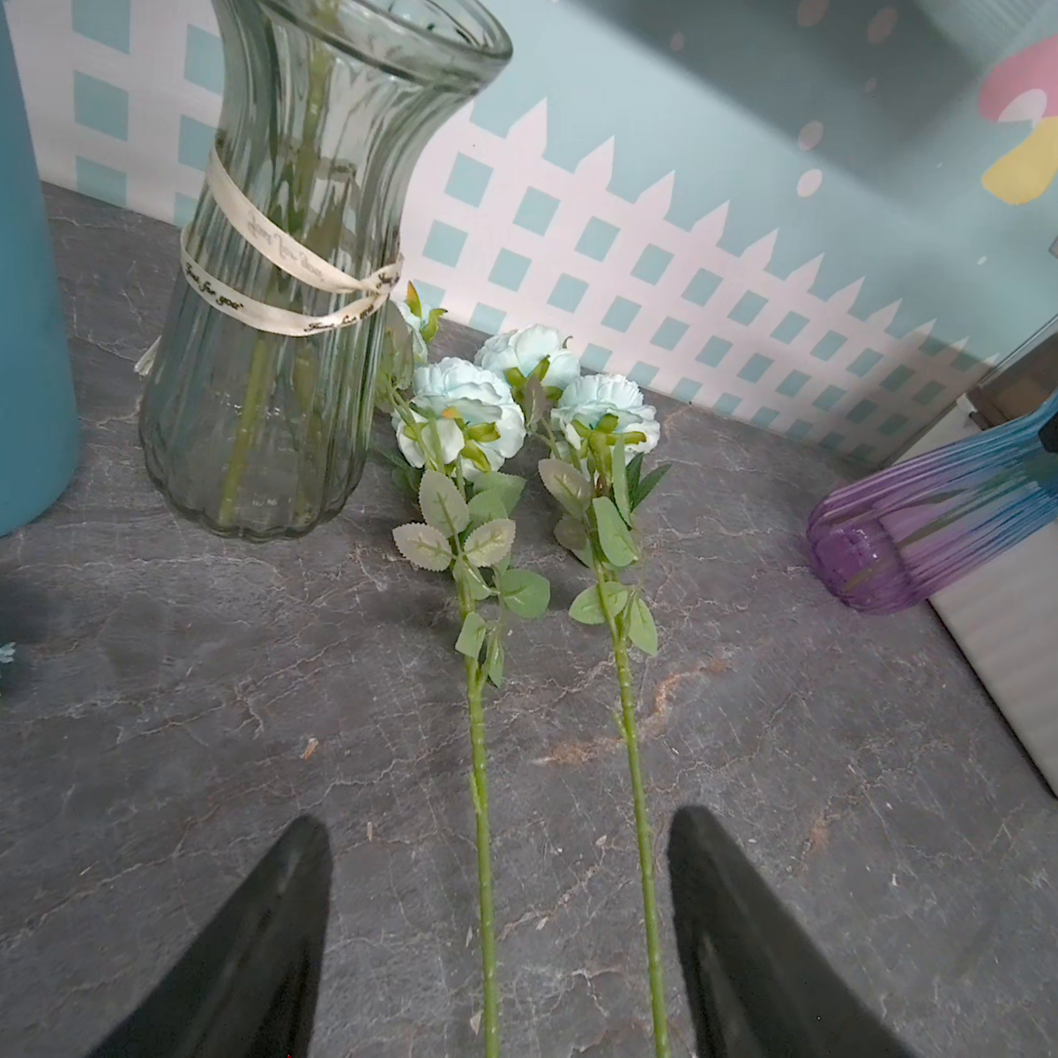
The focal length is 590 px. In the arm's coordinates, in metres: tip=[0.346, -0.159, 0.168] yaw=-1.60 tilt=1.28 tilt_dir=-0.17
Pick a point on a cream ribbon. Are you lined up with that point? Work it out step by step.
Cream ribbon: pixel (279, 248)
Going straight down, the gripper lands at: (297, 996)
Offset right in the picture ≈ -0.074 m
Offset up in the picture ≈ 0.157 m
Picture right, in the arm's axes = (cos(yaw), sin(yaw)) = (cos(-1.60), sin(-1.60)) = (-0.029, -1.000)
Picture up, in the arm's axes = (-sin(yaw), cos(yaw)) = (1.000, -0.029)
Move = offset right * picture right + offset up * picture up = -0.074 * (-0.029, -1.000) + 0.157 * (1.000, -0.029) = (0.159, 0.069) m
New position = tip + move = (0.346, -0.159) + (0.159, 0.069) = (0.505, -0.090) m
Length of the move = sqrt(0.159^2 + 0.069^2) = 0.173 m
Lined up (within 0.02 m)? 0.173 >= 0.02, so no
